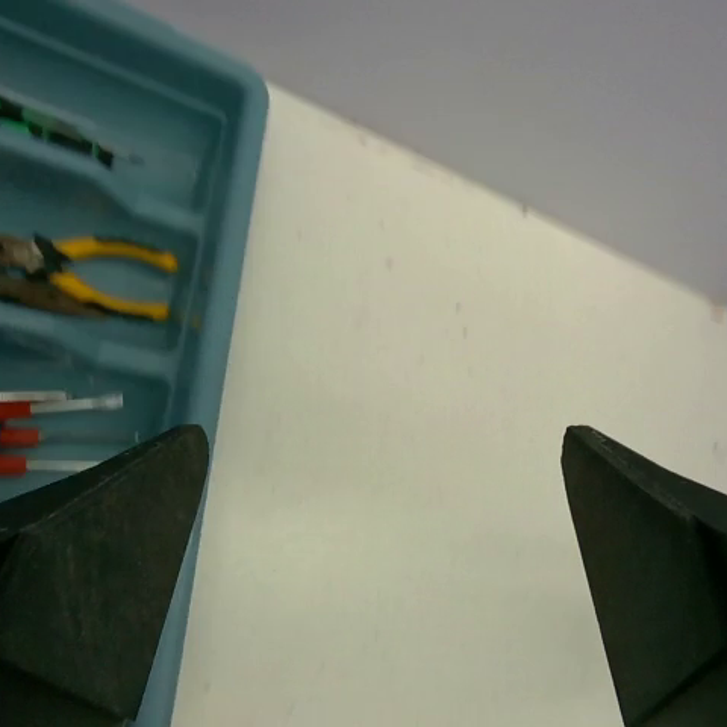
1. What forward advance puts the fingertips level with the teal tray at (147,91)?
Roughly 0.390 m.
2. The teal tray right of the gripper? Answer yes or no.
No.
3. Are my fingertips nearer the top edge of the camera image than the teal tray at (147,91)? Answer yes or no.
No.
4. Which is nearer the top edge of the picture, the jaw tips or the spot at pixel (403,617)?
The jaw tips.
